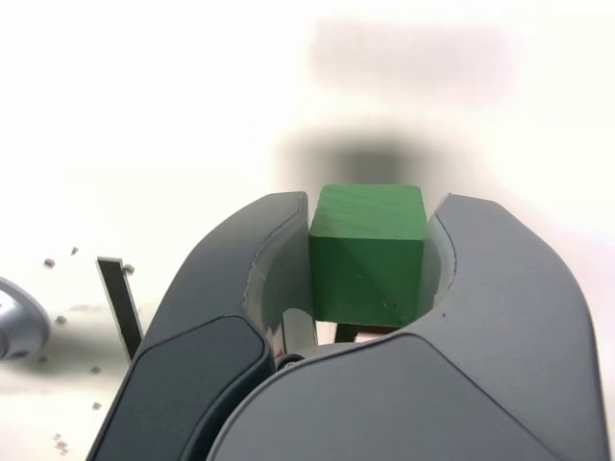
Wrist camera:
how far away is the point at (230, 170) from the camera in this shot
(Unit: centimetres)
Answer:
24.0 centimetres.
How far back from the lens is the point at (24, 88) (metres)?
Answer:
0.220 metres.
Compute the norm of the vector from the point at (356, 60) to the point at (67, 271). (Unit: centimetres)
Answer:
26.9 centimetres.
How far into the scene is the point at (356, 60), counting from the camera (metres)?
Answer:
0.201 metres.
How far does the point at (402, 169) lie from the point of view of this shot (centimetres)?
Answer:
23.3 centimetres.
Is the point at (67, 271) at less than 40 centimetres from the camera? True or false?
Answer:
True.
